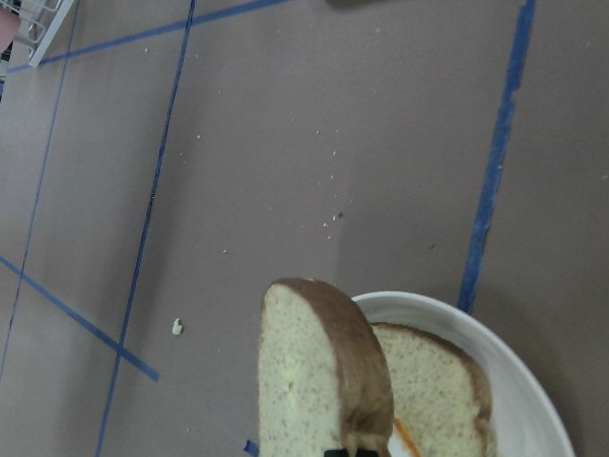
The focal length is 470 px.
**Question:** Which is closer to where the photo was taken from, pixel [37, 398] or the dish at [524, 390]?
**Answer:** The dish at [524, 390]

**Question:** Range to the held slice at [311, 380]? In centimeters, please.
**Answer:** 16.1 cm

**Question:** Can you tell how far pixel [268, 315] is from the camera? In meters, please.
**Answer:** 0.194 m

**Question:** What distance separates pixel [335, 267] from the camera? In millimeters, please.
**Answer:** 353 mm

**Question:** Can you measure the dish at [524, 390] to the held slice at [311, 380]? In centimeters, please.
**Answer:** 13.1 cm

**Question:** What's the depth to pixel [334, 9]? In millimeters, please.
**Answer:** 389 mm

